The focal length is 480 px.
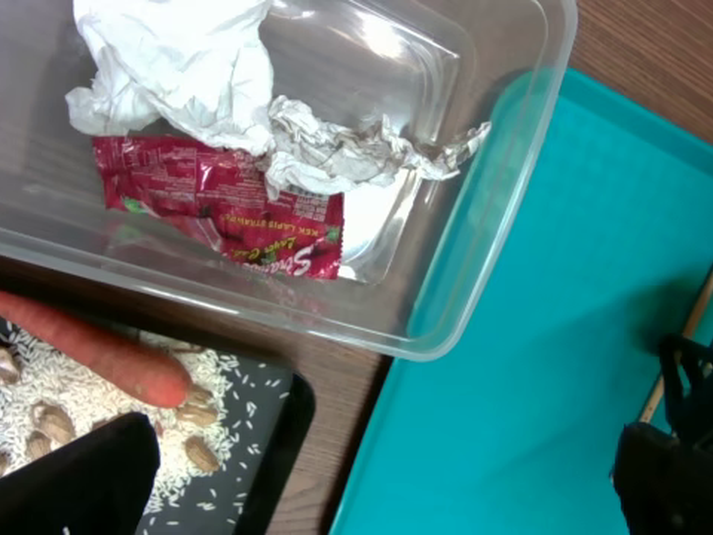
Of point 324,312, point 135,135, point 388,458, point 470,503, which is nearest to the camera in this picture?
point 135,135

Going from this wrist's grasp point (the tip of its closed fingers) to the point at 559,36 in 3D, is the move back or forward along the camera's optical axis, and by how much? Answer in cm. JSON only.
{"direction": "forward", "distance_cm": 11.3}

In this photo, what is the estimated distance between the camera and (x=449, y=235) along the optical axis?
0.32 metres

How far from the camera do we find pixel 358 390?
0.34 metres

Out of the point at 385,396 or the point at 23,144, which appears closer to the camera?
the point at 23,144

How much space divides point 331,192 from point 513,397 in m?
0.22

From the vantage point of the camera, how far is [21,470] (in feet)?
0.23

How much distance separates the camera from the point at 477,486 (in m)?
0.38

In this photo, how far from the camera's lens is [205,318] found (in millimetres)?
309

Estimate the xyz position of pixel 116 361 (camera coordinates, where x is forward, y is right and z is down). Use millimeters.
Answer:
(273, -132, 52)

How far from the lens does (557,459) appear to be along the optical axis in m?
0.39

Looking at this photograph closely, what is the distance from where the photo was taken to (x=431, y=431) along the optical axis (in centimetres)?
35.6

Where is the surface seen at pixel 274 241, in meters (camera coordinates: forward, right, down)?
(0.270, -0.045, -0.014)

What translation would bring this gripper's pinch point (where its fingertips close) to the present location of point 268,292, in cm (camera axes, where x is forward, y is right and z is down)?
(20.1, -5.8, -1.9)

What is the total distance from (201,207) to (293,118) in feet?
0.23

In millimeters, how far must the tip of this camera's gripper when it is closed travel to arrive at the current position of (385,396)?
247

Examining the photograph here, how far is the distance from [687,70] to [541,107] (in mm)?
221

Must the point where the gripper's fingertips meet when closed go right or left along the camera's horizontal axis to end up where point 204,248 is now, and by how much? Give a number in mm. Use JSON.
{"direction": "left", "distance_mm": 91}

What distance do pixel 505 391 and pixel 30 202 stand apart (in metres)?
0.33

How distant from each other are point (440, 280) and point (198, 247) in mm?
154

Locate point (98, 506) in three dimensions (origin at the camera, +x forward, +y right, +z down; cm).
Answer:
(8.2, -4.3, 4.0)

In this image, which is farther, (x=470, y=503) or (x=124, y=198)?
(x=470, y=503)

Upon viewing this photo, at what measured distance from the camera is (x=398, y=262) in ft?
1.07

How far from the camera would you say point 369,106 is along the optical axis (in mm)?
299

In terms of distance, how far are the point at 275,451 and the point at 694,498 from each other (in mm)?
296

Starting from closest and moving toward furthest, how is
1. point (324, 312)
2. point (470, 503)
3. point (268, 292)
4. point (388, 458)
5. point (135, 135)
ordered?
1. point (135, 135)
2. point (268, 292)
3. point (324, 312)
4. point (388, 458)
5. point (470, 503)
